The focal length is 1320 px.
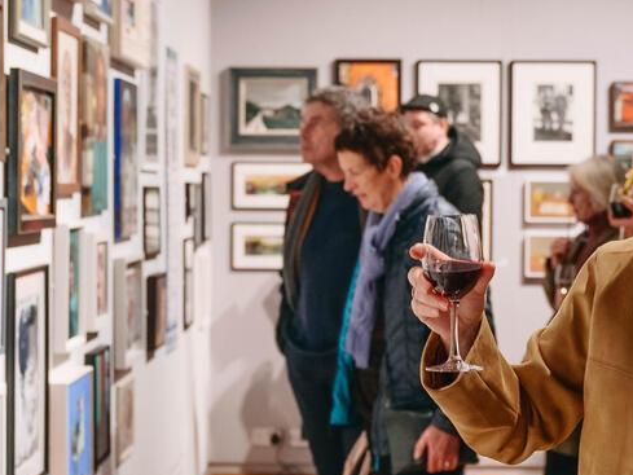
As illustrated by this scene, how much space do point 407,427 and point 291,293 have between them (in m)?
1.30

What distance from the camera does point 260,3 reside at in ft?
24.9

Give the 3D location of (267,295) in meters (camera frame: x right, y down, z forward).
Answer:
(-0.28, 0.33, 7.61)

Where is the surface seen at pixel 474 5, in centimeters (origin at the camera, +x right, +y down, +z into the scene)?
(92, -134, 763)

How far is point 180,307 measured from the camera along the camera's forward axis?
616cm

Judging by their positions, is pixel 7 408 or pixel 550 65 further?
pixel 550 65

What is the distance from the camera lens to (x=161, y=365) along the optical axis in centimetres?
559

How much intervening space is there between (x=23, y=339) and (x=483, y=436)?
162cm

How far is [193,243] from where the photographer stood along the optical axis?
6522mm

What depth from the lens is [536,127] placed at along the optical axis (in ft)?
25.0

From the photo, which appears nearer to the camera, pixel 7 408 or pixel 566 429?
pixel 566 429

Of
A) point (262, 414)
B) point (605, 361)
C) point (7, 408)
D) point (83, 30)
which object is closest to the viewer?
point (605, 361)

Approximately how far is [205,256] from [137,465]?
7.09 feet

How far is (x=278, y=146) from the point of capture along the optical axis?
7.56 m

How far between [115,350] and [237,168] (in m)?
3.24

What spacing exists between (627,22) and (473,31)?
2.91 feet

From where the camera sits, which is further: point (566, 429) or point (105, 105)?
point (105, 105)

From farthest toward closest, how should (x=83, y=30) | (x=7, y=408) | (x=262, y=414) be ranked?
(x=262, y=414) > (x=83, y=30) > (x=7, y=408)

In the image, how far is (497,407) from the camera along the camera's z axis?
1950mm

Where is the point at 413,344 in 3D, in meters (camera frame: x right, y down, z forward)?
(0.26, 0.29, 3.59)

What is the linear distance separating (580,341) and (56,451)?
1.94m

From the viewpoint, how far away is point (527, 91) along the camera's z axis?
300 inches

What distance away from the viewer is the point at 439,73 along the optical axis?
761cm
